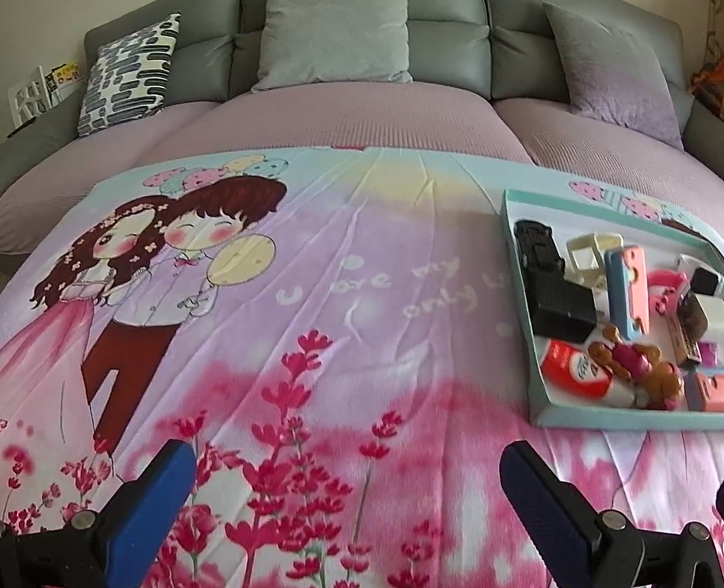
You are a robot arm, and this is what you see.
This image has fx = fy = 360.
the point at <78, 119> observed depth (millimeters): 922
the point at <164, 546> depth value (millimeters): 137
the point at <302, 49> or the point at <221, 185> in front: point at <221, 185>
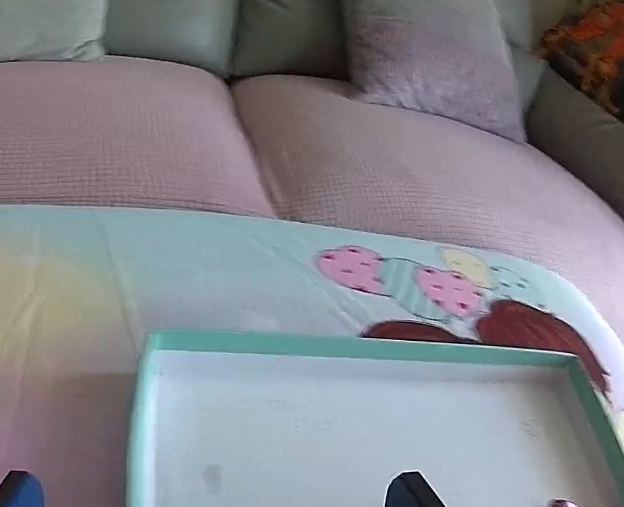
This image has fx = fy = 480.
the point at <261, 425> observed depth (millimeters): 226
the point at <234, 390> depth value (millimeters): 238
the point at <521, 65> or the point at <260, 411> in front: point at <260, 411>
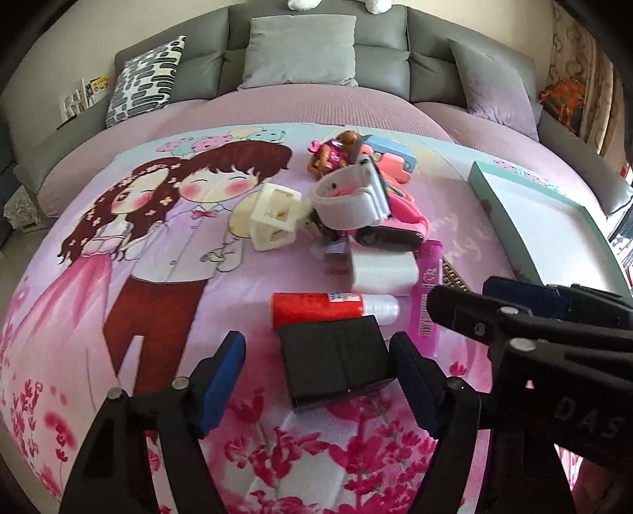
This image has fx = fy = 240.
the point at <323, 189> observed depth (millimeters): 167
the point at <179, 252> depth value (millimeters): 178
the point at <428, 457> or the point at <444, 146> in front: point at <428, 457>
